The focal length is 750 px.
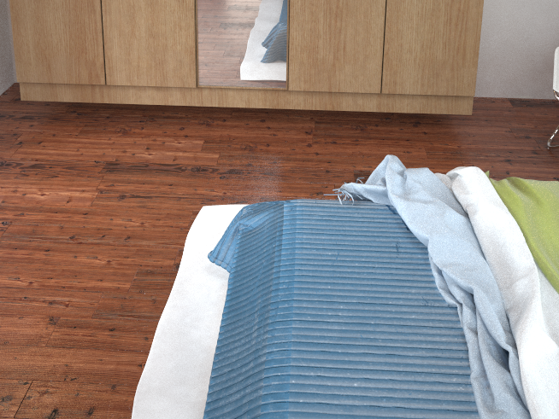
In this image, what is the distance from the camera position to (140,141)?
3.53 m

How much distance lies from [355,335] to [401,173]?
0.72 meters

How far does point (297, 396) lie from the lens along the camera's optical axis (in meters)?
1.70

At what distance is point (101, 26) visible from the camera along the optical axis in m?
3.40

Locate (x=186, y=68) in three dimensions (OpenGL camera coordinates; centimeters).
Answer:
(-44, 66, -349)

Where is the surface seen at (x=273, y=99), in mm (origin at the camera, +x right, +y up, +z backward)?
(-26, 523, -3575)

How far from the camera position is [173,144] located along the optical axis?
3.51 m

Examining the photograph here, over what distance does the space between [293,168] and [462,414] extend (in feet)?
5.82

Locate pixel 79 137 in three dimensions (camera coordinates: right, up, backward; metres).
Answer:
(-0.95, 0.34, -3.56)

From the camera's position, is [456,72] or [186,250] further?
[456,72]

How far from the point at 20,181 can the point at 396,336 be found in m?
1.92

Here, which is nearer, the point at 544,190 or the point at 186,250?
the point at 544,190

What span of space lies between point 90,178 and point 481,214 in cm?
171

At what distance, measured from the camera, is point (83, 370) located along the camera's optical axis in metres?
2.21

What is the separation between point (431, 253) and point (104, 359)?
3.17 feet

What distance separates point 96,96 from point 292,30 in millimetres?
1028

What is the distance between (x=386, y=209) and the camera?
7.86 ft

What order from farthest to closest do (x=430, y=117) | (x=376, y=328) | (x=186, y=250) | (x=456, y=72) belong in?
(x=430, y=117) > (x=456, y=72) > (x=186, y=250) > (x=376, y=328)

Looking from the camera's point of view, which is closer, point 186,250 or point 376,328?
point 376,328

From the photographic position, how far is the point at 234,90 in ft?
11.7

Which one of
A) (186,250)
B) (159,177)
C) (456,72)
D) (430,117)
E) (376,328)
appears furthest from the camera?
(430,117)

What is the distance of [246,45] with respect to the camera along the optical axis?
343 cm

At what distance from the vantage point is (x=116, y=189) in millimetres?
3116
